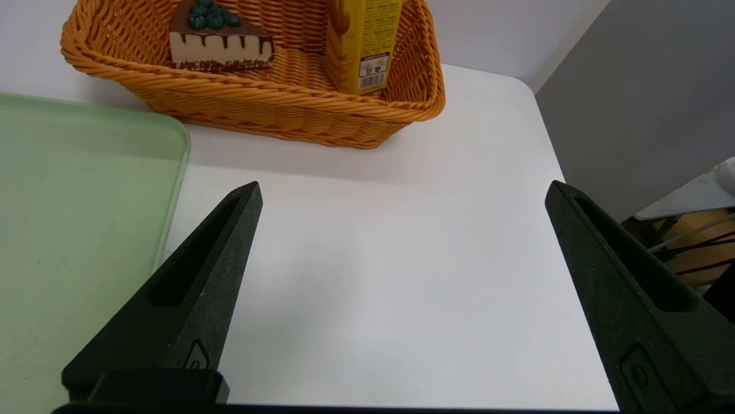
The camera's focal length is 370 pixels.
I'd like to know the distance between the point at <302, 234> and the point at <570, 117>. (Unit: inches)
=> 22.2in.
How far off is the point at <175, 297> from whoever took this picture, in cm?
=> 8.1cm.
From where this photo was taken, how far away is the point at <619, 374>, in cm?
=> 8.1cm.
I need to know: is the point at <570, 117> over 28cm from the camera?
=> Yes.
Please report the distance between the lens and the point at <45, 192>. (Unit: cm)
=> 28.7cm.
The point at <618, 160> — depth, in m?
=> 0.697m.
